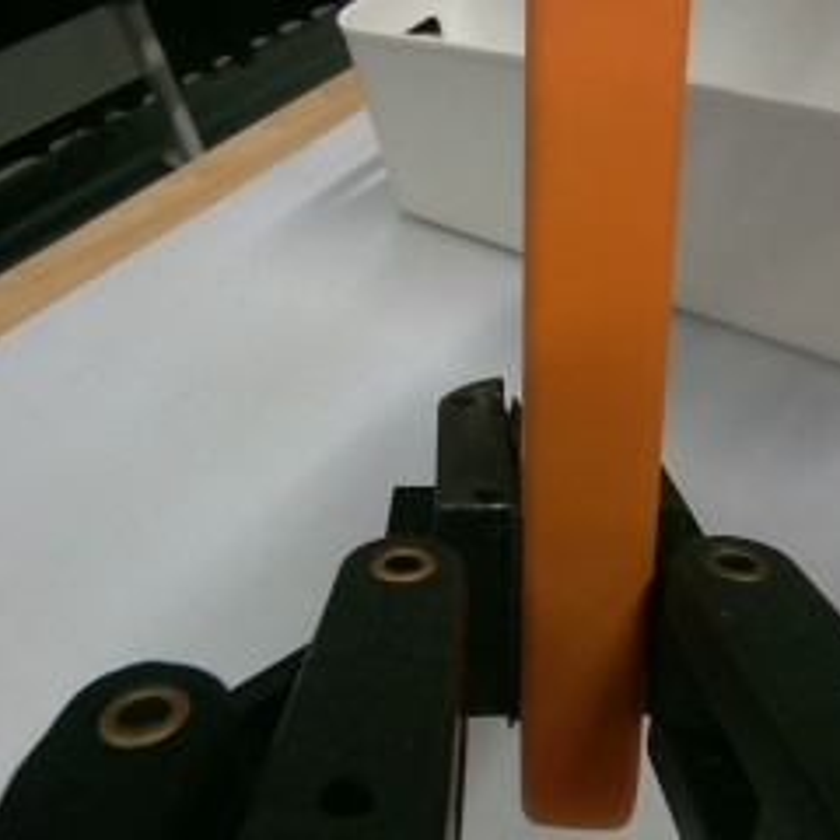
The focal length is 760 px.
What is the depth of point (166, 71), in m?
1.597
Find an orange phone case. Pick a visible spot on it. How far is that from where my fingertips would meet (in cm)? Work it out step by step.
Where the fingertips would meet: pixel (519, 471), depth ≈ 11.4 cm
Orange phone case: pixel (607, 43), depth ≈ 6.9 cm
Forward = object depth − fingertip depth = 6.9 − 11.4 = -4.5 cm
Right of the fingertips ≈ 0.4 cm
Down from the fingertips ≈ -4.2 cm
Distance = √(forward² + right² + down²) = √((-4.5)² + 0.4² + (-4.2)²) = 6.2 cm
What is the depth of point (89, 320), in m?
0.363
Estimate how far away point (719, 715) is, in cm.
6.5
